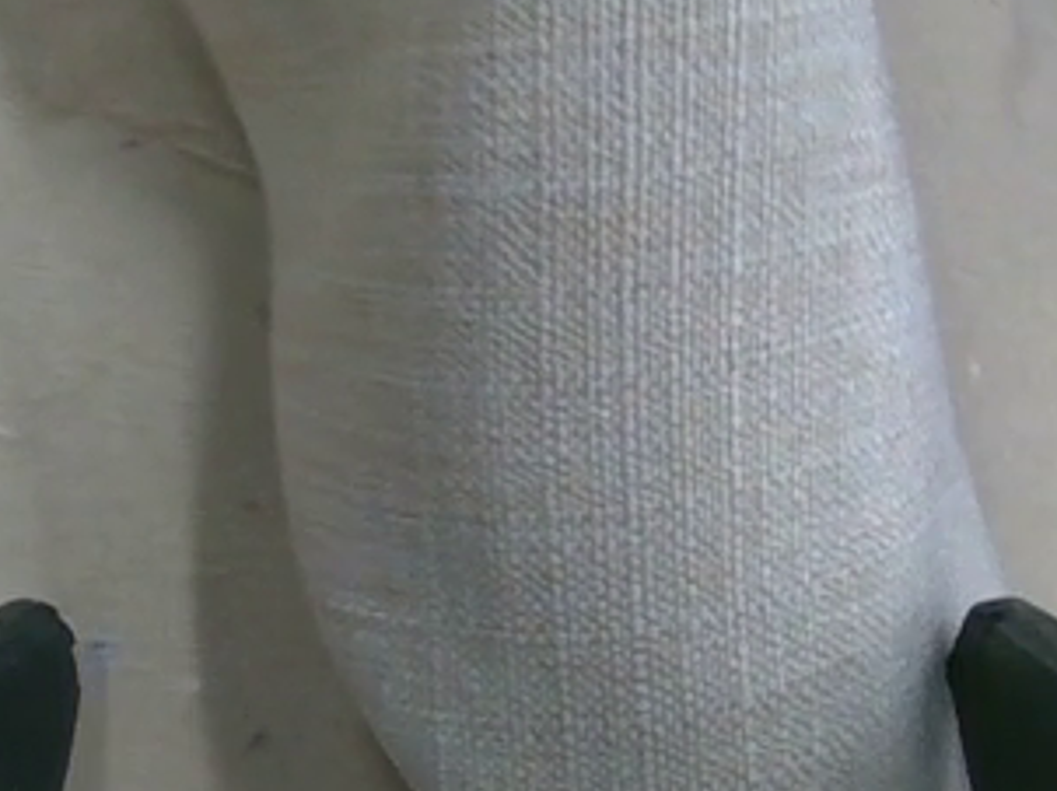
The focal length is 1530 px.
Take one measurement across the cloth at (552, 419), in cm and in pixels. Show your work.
Real size ~ 6.4 cm
Edge pixels: (291, 513), (927, 285)
Apparent size = sqrt((927 - 291)**2 + (513 - 285)**2) = 676 px
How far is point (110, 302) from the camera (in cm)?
16.7
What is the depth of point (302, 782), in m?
0.17
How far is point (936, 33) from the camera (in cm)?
22.6
